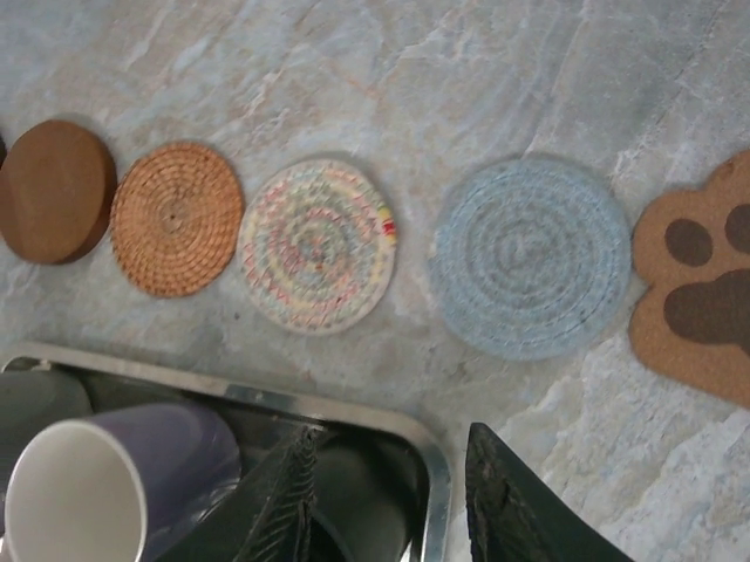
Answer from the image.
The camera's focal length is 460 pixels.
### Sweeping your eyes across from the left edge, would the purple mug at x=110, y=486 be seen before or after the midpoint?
Before.

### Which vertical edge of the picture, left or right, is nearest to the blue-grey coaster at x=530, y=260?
Right.

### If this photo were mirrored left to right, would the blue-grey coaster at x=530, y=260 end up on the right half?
No.

